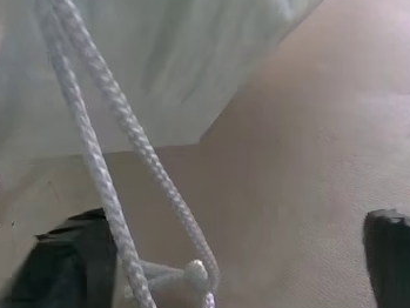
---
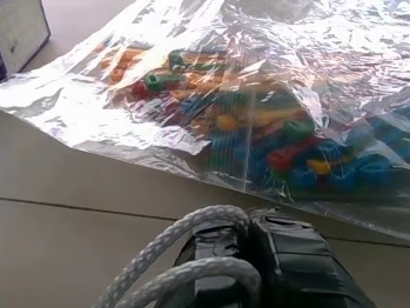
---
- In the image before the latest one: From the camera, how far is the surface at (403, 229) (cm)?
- approximately 8.5 cm
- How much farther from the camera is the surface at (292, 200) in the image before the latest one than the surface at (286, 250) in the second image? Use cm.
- 5.8 cm
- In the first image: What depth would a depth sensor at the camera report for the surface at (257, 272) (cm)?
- approximately 11.4 cm
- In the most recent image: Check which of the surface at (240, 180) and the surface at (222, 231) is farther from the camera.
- the surface at (240, 180)
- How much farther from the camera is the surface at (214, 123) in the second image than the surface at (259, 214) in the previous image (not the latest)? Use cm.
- 9.5 cm
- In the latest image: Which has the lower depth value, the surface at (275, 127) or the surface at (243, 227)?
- the surface at (243, 227)
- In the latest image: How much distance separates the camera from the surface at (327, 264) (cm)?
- approximately 7.1 cm
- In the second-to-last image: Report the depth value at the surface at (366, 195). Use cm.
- approximately 13.4 cm
